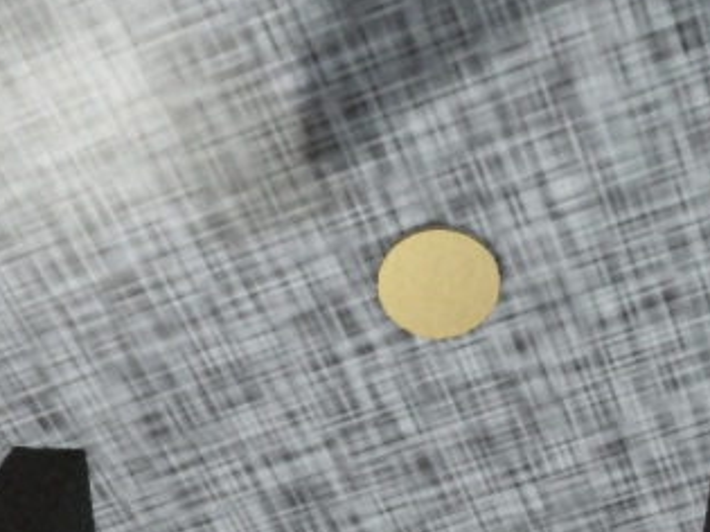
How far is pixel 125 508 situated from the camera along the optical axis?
9.16 inches

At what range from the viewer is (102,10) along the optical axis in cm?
18.2

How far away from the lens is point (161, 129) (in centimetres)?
19.2

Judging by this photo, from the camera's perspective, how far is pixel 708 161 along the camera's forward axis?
0.623ft

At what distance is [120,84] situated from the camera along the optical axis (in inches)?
7.42

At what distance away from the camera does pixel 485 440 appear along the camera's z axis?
22.1cm

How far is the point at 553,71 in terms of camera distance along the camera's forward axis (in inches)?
7.22

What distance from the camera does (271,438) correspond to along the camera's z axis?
8.77 inches
